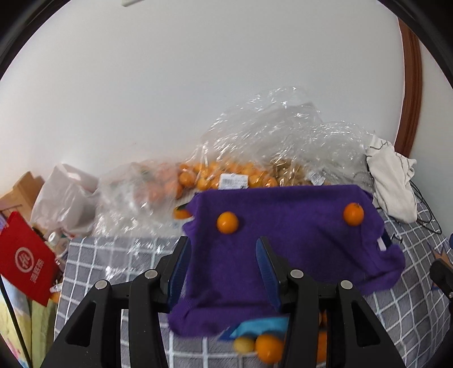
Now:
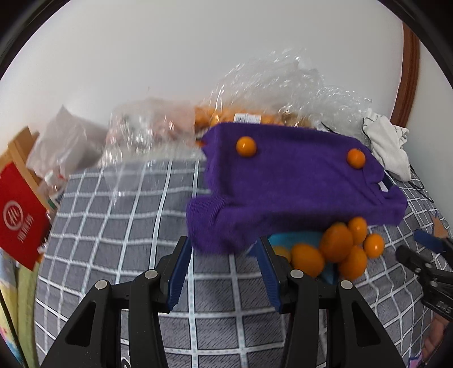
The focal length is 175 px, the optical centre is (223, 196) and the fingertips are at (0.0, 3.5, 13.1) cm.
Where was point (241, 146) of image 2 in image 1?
[221, 224]
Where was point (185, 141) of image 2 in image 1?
[171, 209]
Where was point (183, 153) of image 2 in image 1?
[167, 229]
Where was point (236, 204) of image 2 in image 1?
[206, 303]
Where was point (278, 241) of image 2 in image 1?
[246, 329]
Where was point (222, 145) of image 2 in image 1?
[201, 225]
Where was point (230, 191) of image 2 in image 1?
[207, 280]
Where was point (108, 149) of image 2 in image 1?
[100, 215]
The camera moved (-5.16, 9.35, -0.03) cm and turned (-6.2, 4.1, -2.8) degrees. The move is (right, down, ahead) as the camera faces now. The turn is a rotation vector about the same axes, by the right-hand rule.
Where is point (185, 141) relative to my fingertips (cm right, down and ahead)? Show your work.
Same point in image 1: (171, 209)
Lens distortion: too large to triangulate
Depth ≈ 27.7 cm
Right of the camera ≈ -6.4 cm
Down from the camera ≈ -9.3 cm
From the fingertips = (right, down, depth) - fingertips = (-6.4, -9.3, 27.7) - (0.0, 3.5, 13.1) = (-6.4, -12.8, 14.6) cm
If I closed now, would that point be between the fingertips? no
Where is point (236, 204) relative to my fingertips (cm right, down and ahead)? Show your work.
Same point in image 1: (206, 303)
Lens distortion: too large to triangulate
Depth ≈ 18.3 cm
Right of the camera = (x - centre x) * depth / focal length = (236 - 223) * 18.3 / 175 = 1.4 cm
Down from the camera = (y - centre y) * depth / focal length = (204 - 196) * 18.3 / 175 = 0.8 cm
From the fingertips = (right, down, depth) - fingertips = (1.4, 0.8, 18.3) - (0.0, 3.5, 13.1) = (1.4, -2.7, 5.2) cm
If I closed now, would that point be between the fingertips? no
